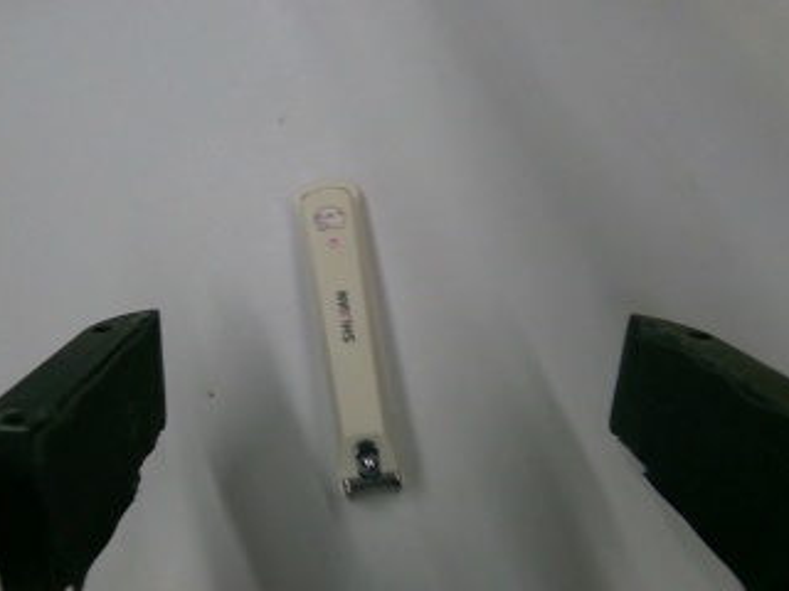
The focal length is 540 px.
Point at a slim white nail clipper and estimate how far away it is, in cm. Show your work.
Location: (334, 220)
Edges: (327, 186), (376, 488)
Span in pixels = sqrt((376 - 327)**2 + (488 - 186)**2) = 306 px
Physical span ~ 6.9 cm
Distance = focal length * physical span / span in pixels = 540 * 6.9 / 306 = 12.2 cm
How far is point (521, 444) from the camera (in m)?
0.113
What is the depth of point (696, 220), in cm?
12.9
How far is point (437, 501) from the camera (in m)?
0.110
